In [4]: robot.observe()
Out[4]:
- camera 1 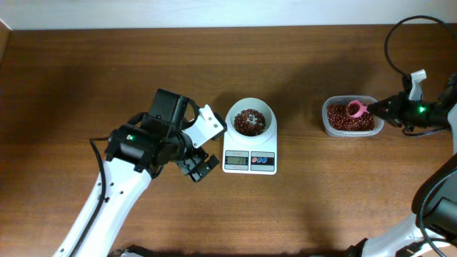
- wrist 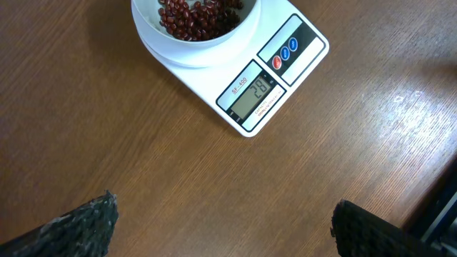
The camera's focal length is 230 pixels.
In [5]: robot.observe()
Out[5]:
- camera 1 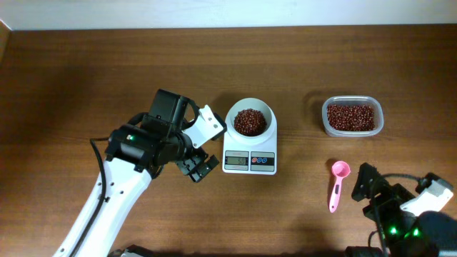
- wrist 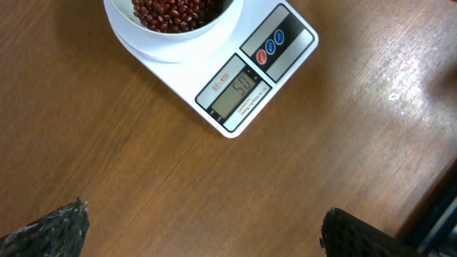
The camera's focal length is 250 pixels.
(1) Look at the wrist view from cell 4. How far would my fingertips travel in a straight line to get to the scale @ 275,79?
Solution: 20.8 cm
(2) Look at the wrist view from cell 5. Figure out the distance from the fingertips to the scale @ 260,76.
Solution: 20.8 cm
